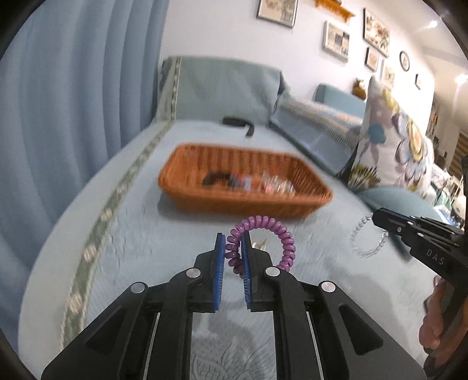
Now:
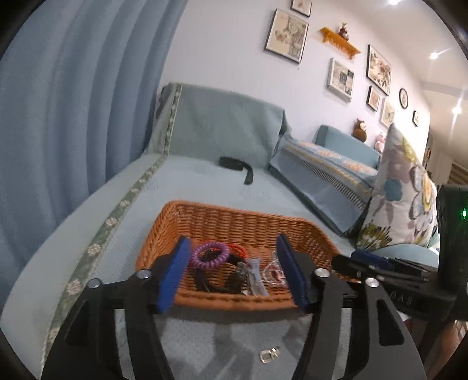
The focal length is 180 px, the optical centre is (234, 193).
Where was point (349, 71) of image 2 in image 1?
[344, 33]
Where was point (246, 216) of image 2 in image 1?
[242, 153]
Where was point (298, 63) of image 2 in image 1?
[292, 27]
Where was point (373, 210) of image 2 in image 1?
[360, 152]
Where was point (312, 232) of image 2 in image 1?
[298, 165]
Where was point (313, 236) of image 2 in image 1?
[298, 167]
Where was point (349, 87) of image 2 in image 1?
[346, 47]
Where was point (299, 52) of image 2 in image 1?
[292, 17]
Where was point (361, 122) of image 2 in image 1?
[360, 81]
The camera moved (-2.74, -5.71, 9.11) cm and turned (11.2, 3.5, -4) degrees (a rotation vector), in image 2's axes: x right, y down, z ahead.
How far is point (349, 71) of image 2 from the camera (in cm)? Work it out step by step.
In image 1: (344, 33)
Lens distortion: too large to triangulate
Estimated depth ≈ 110.3 cm
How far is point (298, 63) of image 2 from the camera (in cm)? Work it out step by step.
In image 1: (292, 27)
Lens distortion: too large to triangulate
Estimated depth ≈ 106.4 cm
